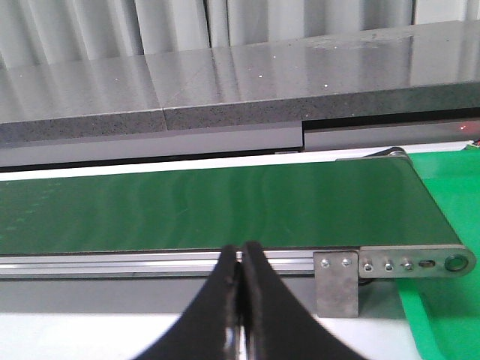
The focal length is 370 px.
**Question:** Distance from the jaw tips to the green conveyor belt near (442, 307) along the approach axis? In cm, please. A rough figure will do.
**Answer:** 15 centimetres

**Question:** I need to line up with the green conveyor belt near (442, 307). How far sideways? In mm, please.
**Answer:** right: 166 millimetres

